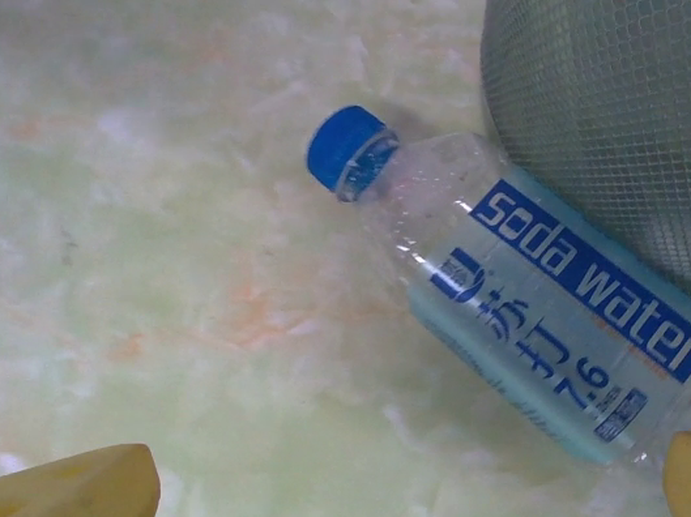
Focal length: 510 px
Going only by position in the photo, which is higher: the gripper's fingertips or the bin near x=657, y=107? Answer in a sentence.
The bin near x=657, y=107 is higher in the photo.
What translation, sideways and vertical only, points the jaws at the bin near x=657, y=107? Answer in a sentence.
The offset is 5.9 centimeters right and 5.6 centimeters up.
